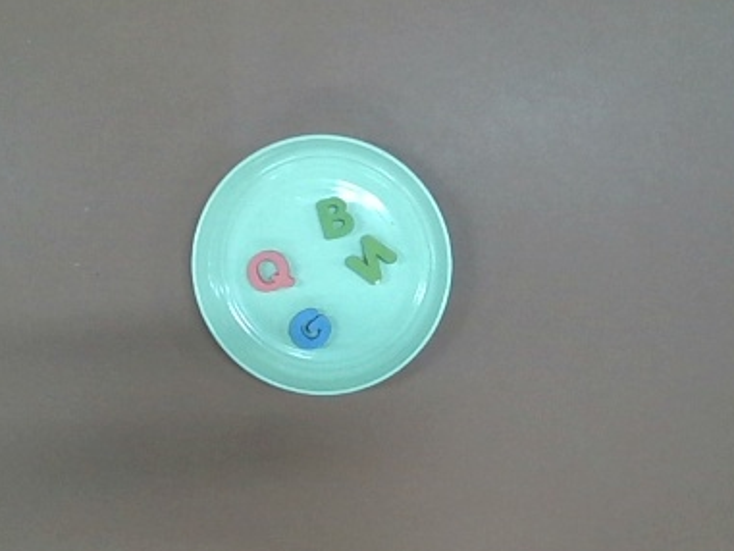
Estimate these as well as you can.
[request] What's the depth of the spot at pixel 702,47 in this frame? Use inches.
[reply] 22.6 in.
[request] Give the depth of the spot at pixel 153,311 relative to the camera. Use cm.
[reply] 60.0 cm.
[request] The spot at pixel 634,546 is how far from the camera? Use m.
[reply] 0.612 m.
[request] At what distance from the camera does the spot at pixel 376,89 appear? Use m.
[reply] 0.582 m.
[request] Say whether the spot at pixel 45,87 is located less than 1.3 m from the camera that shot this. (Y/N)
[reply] Y.
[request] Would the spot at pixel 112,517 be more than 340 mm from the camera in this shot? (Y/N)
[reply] Y.
